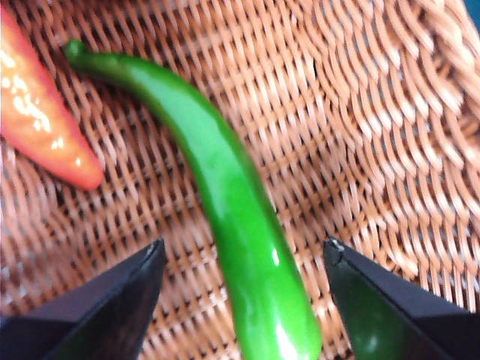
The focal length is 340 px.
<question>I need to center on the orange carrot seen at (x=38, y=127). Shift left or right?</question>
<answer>Left, judging by the image.</answer>
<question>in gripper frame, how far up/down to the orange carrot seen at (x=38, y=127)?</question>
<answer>It's 4.5 cm up.</answer>
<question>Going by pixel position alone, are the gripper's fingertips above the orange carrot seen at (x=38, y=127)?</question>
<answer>Nope.</answer>
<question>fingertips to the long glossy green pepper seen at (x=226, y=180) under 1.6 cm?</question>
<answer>Nope</answer>
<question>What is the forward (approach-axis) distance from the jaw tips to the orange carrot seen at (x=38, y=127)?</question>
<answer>1.2 cm from the fingertips.</answer>
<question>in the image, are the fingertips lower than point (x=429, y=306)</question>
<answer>Nope.</answer>
